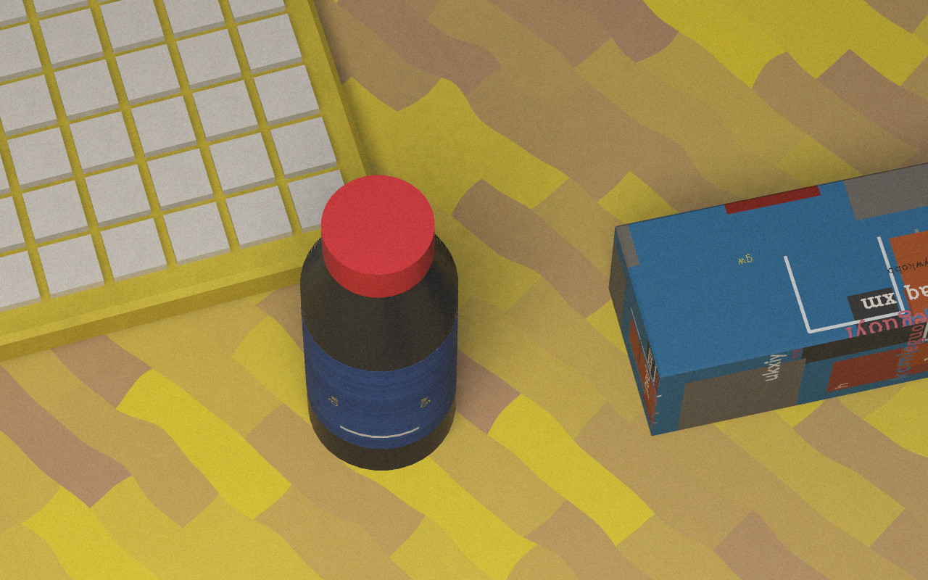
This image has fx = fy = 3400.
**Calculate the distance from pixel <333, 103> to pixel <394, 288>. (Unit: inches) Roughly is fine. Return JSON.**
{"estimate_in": 5}

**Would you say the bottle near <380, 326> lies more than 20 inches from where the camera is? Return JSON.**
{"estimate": true}

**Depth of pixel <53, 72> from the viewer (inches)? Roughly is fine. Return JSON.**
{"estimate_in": 40}

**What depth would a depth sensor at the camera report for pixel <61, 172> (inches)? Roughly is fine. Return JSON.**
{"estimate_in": 40}

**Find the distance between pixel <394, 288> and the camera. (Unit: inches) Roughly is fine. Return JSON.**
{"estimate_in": 35}

